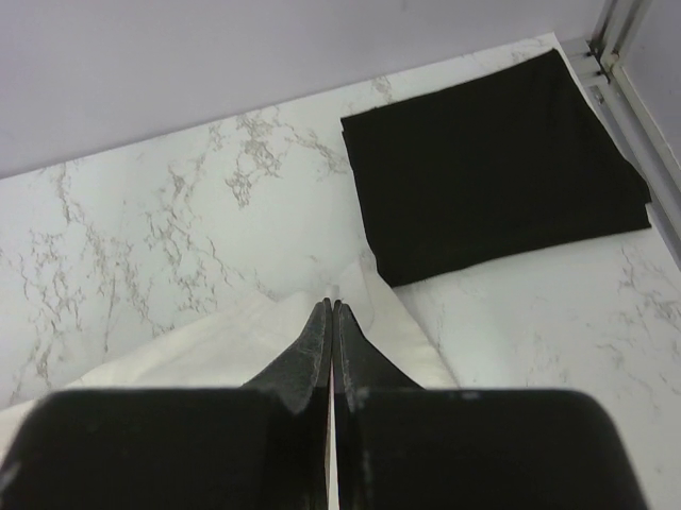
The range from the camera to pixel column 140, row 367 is 15.1 in.
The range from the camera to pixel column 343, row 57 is 18.0 in.
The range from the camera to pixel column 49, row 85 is 17.8 in.
